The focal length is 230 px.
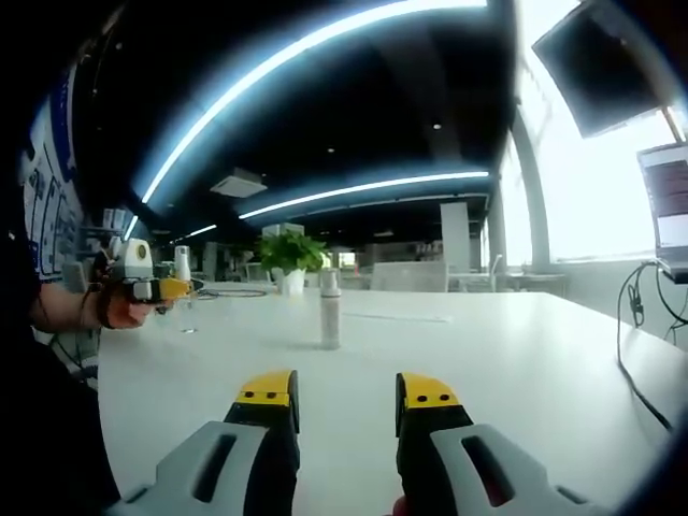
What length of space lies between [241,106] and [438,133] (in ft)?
8.64

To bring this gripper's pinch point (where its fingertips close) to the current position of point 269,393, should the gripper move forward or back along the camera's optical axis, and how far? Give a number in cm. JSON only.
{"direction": "back", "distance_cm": 5.3}

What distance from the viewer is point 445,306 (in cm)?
68.4

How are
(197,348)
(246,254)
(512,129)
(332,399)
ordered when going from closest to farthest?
(332,399), (197,348), (512,129), (246,254)

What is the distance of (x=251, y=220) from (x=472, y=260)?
18.404 feet

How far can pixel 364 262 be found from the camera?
5.35m

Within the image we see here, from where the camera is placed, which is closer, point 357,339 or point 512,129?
point 357,339

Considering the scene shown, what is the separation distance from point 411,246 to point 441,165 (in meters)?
2.29

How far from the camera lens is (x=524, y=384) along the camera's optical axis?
0.534 ft

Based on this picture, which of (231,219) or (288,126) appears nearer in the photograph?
(288,126)

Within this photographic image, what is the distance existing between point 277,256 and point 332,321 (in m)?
0.76

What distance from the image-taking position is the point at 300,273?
111.5 centimetres

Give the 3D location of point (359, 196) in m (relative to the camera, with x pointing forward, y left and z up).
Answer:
(4.690, -0.116, 1.473)

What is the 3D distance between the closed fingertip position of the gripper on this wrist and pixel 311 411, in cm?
9.1

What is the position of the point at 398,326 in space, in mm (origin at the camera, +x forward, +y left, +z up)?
(476, -95, -131)

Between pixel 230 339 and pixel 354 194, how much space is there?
4533 mm

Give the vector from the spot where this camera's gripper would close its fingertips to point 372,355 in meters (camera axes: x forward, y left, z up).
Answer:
(0.180, -0.015, -0.072)

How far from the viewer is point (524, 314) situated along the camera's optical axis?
0.47 metres

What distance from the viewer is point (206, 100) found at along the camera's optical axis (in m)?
1.68

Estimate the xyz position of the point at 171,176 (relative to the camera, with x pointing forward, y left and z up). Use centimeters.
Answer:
(303.3, 344.8, 167.9)

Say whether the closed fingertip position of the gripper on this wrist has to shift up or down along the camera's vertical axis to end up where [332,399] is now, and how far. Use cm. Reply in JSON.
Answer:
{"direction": "down", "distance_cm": 6.9}

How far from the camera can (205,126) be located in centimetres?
217.4

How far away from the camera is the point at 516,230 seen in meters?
2.75

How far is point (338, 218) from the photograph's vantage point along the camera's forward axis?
5.42 metres

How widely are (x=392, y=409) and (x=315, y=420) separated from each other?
67 mm

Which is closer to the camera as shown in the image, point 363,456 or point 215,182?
point 363,456

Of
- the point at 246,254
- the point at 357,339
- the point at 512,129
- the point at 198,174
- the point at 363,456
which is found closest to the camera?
the point at 363,456
